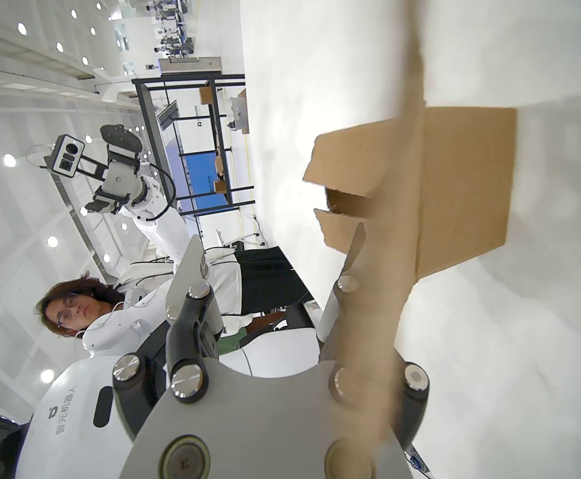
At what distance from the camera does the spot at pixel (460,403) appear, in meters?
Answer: The camera is 0.165 meters from the spot at pixel (460,403).
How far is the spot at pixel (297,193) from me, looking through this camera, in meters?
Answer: 0.428 meters or so.
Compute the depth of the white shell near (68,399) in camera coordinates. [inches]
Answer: About 13.8 inches from the camera.
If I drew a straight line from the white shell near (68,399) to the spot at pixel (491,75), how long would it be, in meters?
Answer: Roughly 0.641 meters.
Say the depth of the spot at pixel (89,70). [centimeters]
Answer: About 436.7 centimeters.
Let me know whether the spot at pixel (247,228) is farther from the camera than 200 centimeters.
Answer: yes
